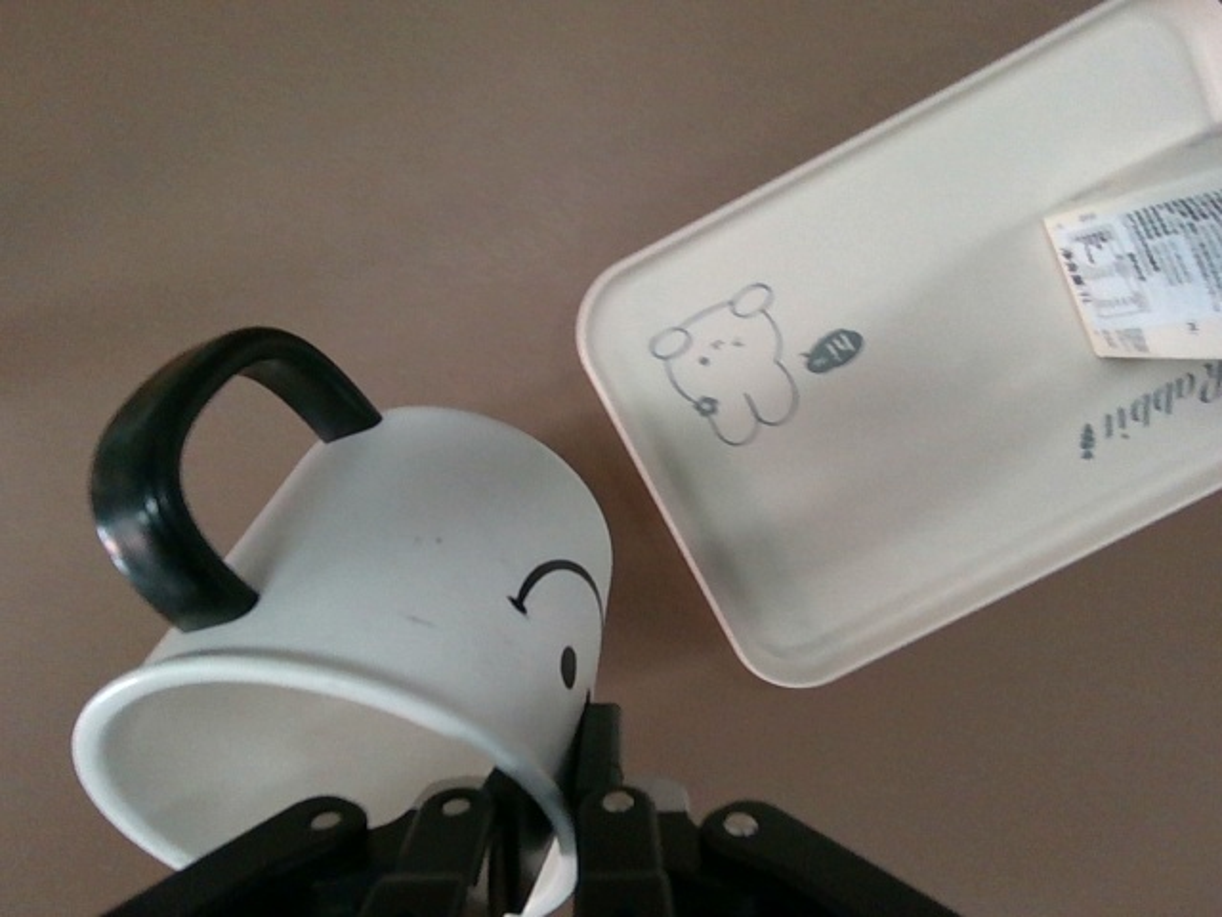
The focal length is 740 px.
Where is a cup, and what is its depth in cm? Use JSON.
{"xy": [392, 639], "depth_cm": 11.9}
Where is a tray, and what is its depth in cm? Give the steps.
Pixel: (867, 411)
Edge pixels: (873, 130), (1095, 548)
Apparent size = sqrt((1095 - 873)**2 + (548 - 130)**2) = 473 px
Physical size ~ 21.9 cm
Distance = focal length * physical size / apparent size = 740 * 21.9 / 473 = 34.3 cm
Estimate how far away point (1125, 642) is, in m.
0.367
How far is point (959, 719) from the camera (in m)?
0.371
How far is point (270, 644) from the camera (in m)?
0.114
